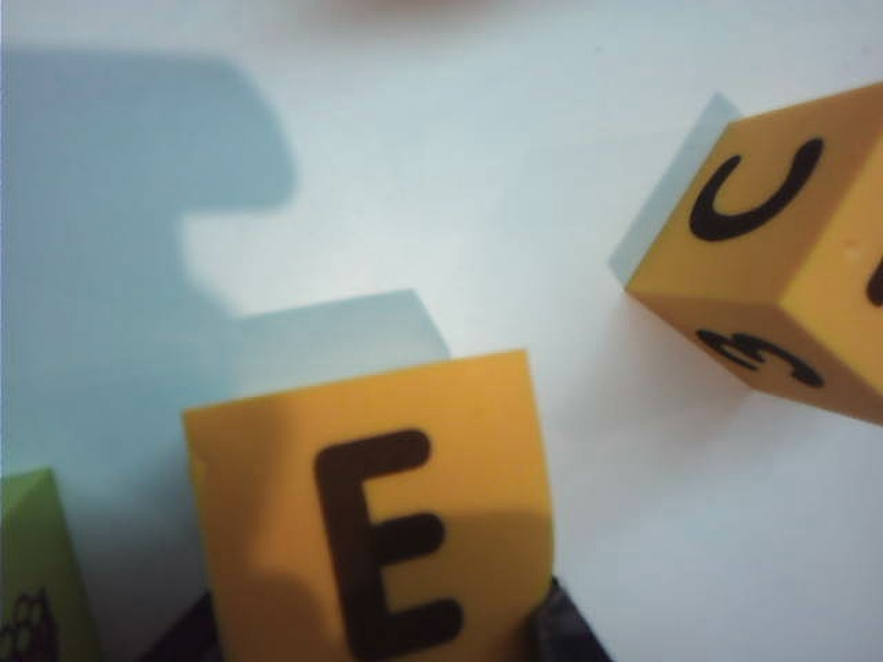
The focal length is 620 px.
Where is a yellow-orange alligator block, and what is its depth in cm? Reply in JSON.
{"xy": [762, 268], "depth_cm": 11.7}
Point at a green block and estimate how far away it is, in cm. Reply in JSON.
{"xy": [47, 621], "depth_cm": 10.8}
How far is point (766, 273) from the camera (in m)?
0.115
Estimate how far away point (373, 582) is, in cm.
8.6
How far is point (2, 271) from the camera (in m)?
0.117
